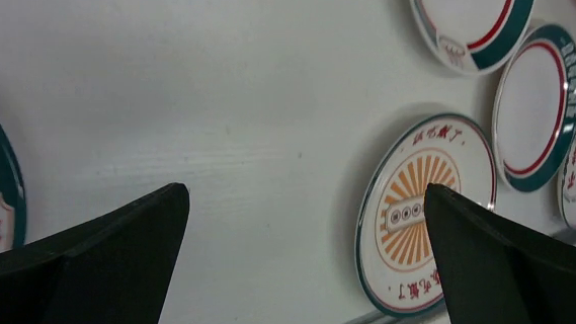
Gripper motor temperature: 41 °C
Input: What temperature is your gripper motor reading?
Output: My gripper motor reads 41 °C.
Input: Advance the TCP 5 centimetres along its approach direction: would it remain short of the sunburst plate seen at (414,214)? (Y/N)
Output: Y
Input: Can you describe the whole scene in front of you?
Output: Several round, plate-like items with teal rims lie on a pale surface, most of them on the right side and one cut off at the left edge. The nearest one on the right has an orange sunburst pattern with red lettering around it, while others farther back have a red ring inside the teal band. Two dark gripper fingers reach in from the lower left and lower right.
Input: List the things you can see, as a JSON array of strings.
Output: ["round plate-like item with an orange sunburst and red lettering", "round white items with teal rims and red rings", "teal-rimmed item cut off at the left edge", "pale surface", "two dark gripper fingers"]
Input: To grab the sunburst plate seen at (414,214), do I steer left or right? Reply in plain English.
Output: Hmm, right.
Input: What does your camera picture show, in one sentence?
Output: It shows a pale surface with several round, teal-rimmed plate-like items, seen between two dark gripper fingers.
